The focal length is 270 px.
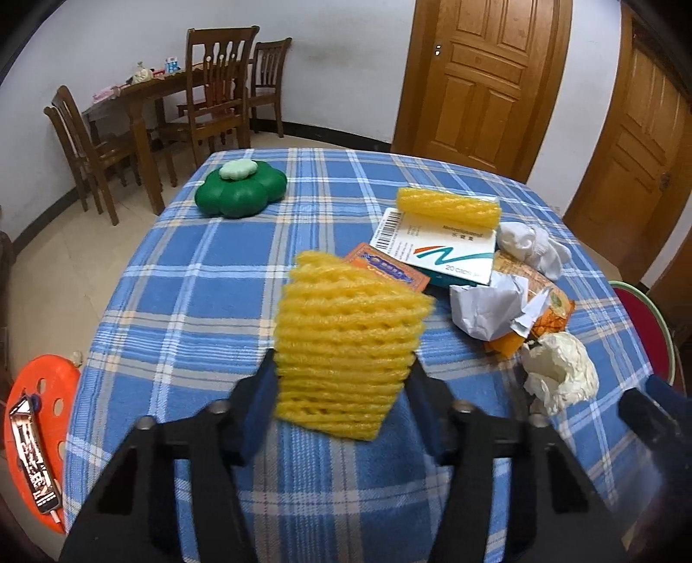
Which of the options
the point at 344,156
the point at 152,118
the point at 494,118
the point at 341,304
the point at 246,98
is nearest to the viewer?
the point at 341,304

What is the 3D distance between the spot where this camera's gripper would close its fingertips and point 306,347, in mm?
32

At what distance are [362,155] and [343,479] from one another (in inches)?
15.04

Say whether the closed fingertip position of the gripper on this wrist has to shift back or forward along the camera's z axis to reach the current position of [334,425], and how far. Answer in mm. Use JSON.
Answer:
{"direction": "back", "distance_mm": 18}

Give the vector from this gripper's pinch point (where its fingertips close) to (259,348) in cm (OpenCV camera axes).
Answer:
(-4.9, 0.2, 1.7)

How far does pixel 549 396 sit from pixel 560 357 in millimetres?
20

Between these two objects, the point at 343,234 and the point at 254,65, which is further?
the point at 254,65

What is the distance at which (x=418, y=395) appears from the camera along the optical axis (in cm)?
9.1

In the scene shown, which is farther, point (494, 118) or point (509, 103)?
point (494, 118)

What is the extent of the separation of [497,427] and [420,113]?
2079 mm

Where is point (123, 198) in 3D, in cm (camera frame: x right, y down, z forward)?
(-150.8, -60.5, 128.3)

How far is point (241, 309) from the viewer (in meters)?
0.17

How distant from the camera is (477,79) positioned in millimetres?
1214

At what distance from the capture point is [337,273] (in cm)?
10.2

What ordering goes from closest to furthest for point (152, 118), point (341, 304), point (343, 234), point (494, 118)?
point (341, 304), point (343, 234), point (494, 118), point (152, 118)

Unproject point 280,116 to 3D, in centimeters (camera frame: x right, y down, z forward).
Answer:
(-51.8, -141.8, 185.2)

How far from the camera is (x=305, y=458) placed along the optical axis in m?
0.11

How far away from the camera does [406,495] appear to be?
9.8 cm

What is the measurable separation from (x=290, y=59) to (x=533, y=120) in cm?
184.4

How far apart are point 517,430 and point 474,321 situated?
0.09 m

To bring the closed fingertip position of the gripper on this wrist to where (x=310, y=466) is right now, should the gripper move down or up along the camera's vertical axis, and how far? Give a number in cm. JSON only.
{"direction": "down", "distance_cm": 5.2}

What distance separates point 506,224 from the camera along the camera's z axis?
200 mm

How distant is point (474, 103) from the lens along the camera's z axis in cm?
135.1

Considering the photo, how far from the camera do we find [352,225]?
23.3 cm

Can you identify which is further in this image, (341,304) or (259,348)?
(259,348)

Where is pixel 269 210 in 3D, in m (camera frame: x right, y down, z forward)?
(-0.070, -0.072, 0.239)

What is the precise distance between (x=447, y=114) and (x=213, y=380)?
205.9 cm
